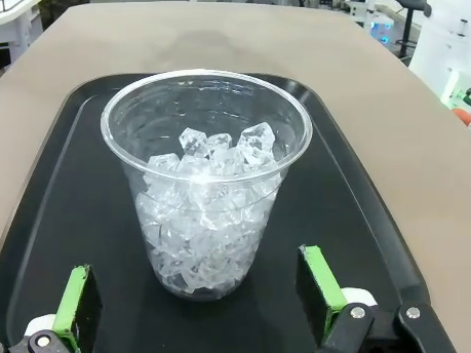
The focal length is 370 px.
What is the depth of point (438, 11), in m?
0.557
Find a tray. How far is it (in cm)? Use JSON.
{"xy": [74, 216], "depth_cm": 25.2}
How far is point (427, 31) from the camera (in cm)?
60.2
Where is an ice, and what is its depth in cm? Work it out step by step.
Location: (193, 141)
Edges: (181, 143), (207, 143)
Apparent size = 207 - 181 = 26 px
Real size: about 1.3 cm
Depth = focal length * real size / apparent size = 370 * 1.3 / 26 = 18.5 cm
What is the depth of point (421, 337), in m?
0.083
